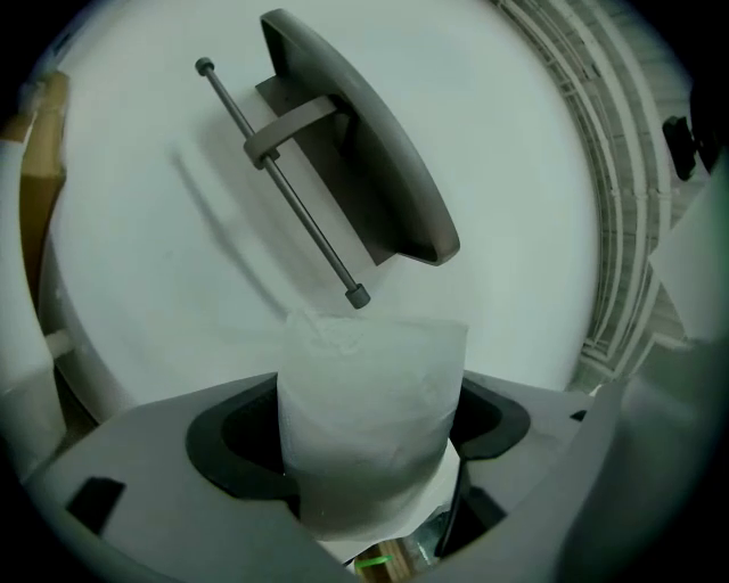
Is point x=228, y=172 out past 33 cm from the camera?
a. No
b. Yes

a

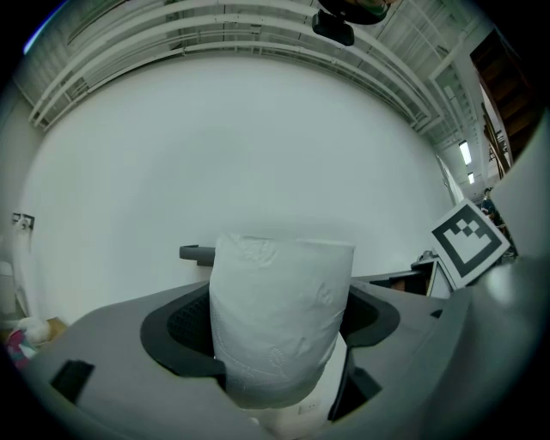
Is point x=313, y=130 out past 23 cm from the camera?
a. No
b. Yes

b

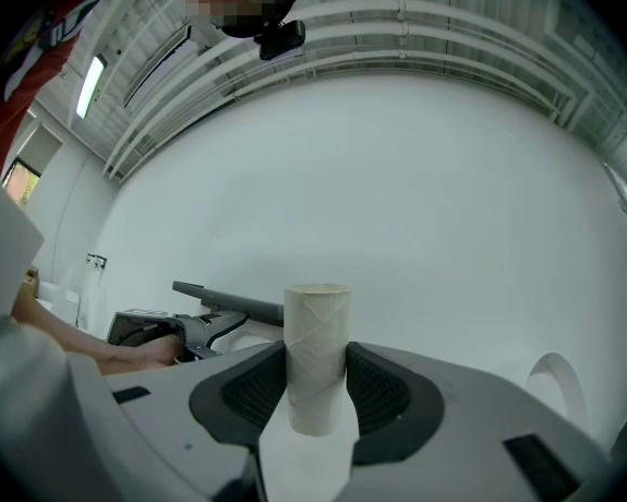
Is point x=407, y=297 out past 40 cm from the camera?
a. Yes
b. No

b

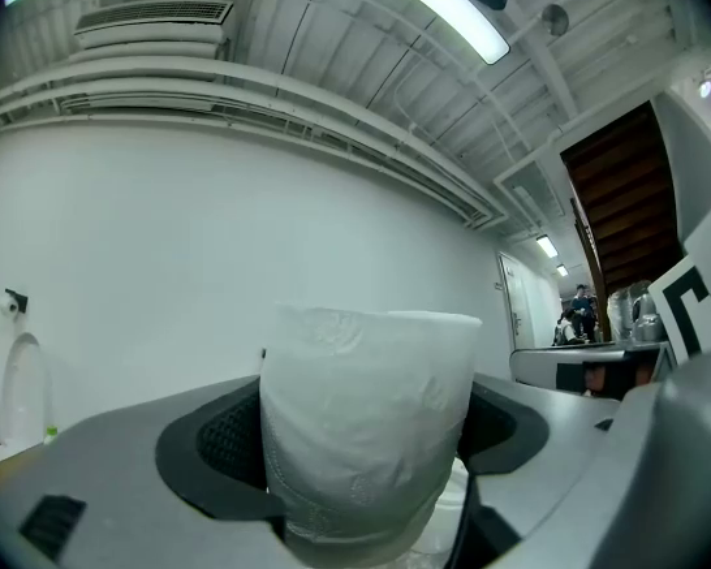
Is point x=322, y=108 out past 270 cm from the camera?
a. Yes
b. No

b

